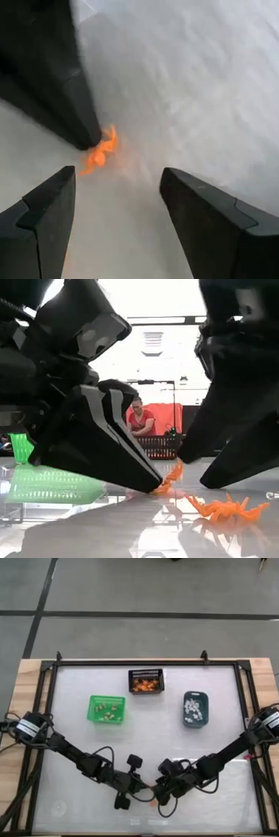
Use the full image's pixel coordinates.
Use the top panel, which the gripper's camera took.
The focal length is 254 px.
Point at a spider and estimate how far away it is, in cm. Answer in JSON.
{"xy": [100, 152], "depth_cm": 13.5}
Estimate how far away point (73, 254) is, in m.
0.134
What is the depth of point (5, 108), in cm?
18.8
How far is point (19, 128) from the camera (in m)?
0.176
